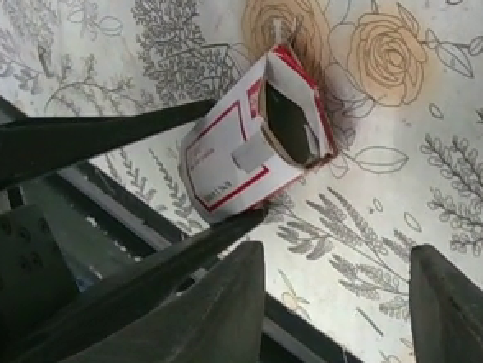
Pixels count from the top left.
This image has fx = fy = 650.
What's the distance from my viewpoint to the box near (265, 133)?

19.3 cm

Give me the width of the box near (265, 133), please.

3.5 cm

